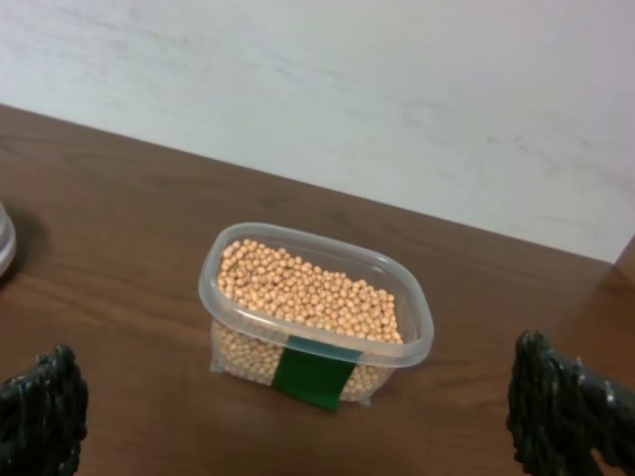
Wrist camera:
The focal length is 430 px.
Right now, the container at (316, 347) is 162 mm from the gripper tips.
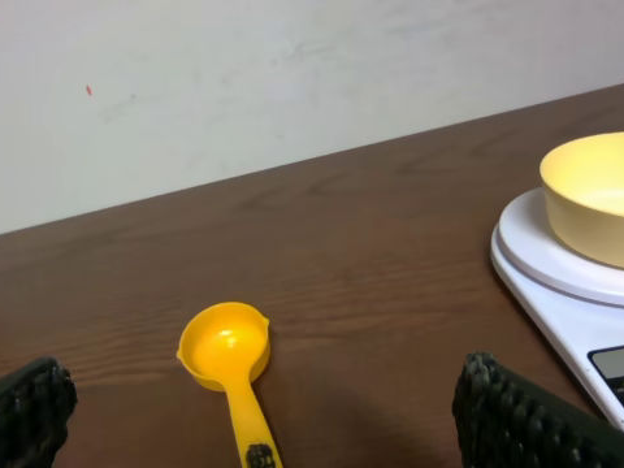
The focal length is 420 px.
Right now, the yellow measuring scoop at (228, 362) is 226 mm from the gripper tips.
